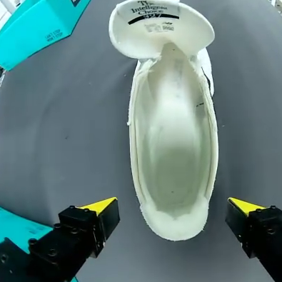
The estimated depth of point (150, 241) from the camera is 0.190 m.
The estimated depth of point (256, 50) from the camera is 0.200 m.
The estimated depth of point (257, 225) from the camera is 0.051 m.
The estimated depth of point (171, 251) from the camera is 0.182 m.
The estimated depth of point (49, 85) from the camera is 0.259 m.
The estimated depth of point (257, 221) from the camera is 0.052 m.
